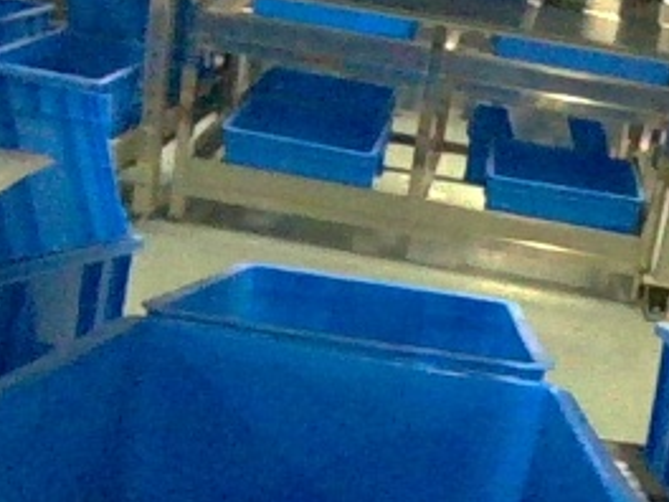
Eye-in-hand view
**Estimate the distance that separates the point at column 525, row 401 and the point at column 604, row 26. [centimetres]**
approx. 46.9 cm

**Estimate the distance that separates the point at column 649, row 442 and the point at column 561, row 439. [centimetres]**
approx. 51.3 cm

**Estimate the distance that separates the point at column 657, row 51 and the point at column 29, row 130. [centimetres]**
approx. 60.3 cm

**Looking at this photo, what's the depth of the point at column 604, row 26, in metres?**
approx. 1.017 m

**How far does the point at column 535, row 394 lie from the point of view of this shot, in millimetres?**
approx. 716 mm

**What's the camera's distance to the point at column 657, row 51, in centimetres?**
approx. 100.8 cm

